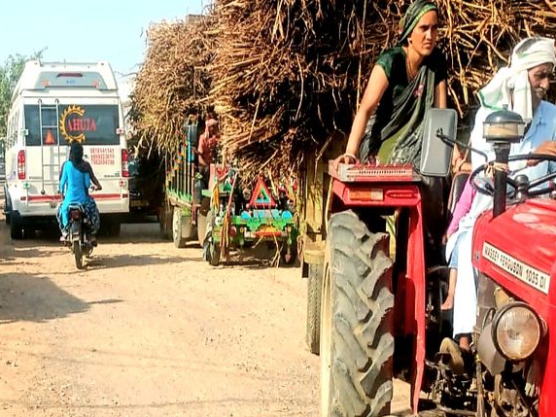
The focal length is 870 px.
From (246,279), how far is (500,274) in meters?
9.00

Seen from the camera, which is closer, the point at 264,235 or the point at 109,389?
the point at 109,389

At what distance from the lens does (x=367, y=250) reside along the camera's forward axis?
424cm

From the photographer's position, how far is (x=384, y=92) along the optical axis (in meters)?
5.26

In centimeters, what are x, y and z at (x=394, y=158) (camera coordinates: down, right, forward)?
(-30, 70, 544)

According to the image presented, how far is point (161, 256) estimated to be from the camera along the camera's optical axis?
14993mm

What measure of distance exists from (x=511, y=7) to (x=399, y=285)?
2432 millimetres

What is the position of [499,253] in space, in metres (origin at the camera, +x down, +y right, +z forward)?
(0.17, 0.82, 3.34)

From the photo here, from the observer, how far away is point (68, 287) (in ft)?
36.7

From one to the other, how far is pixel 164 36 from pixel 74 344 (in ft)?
36.2

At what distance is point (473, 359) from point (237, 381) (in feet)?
11.0

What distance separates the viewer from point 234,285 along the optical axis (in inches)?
459

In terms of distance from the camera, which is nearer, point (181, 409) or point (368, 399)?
point (368, 399)

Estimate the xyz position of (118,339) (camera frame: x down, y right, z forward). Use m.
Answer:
(1.25, -1.52, 8.13)

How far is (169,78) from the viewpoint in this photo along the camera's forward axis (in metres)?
16.8

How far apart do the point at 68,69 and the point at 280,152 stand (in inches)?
435

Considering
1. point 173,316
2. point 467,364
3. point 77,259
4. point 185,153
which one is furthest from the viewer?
point 185,153

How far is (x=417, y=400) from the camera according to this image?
4.20 meters

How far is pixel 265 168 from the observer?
735 centimetres

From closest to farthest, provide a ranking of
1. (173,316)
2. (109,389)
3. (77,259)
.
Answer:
(109,389)
(173,316)
(77,259)

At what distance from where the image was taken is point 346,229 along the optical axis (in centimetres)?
447

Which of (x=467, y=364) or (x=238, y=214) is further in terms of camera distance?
(x=238, y=214)

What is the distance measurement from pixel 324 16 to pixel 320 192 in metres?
1.56
